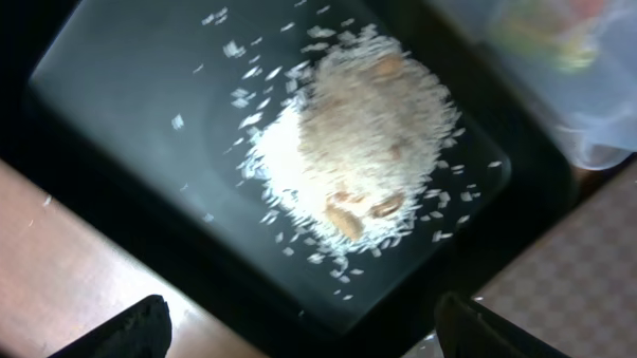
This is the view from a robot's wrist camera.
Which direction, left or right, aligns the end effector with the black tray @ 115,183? left
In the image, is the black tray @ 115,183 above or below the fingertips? above
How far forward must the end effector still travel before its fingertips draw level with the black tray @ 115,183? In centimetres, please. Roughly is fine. 11 cm
